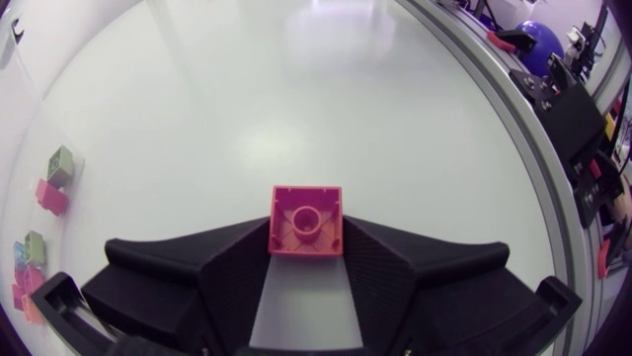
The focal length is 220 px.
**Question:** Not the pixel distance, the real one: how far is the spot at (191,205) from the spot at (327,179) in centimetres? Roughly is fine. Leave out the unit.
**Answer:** 8

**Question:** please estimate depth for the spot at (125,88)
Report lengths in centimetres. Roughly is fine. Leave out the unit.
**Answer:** 19

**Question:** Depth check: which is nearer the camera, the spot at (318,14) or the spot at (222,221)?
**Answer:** spot at (222,221)

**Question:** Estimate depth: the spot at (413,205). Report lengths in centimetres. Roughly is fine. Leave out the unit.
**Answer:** 12

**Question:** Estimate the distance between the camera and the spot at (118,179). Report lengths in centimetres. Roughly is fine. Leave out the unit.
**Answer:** 13

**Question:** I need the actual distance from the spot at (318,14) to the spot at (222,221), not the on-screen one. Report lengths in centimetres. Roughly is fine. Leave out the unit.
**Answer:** 27

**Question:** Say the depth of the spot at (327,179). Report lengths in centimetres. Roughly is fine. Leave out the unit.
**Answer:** 13

